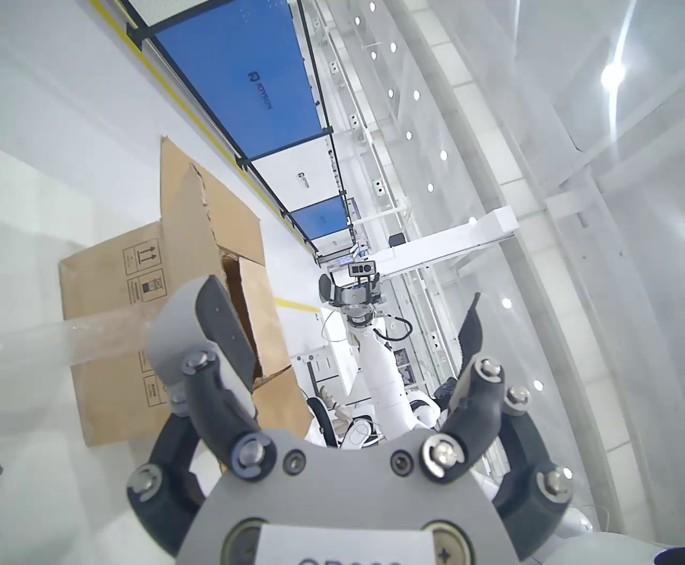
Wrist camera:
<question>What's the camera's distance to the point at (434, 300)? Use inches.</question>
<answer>It's about 315.1 in away.</answer>
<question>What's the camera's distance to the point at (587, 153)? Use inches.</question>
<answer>It's about 184.0 in away.</answer>
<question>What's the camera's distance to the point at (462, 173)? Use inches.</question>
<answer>It's about 273.8 in away.</answer>
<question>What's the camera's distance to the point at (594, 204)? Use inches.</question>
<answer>It's about 203.9 in away.</answer>
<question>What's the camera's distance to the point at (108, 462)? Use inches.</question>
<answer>It's about 11.5 in away.</answer>
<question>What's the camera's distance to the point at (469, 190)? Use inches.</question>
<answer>It's about 274.0 in away.</answer>
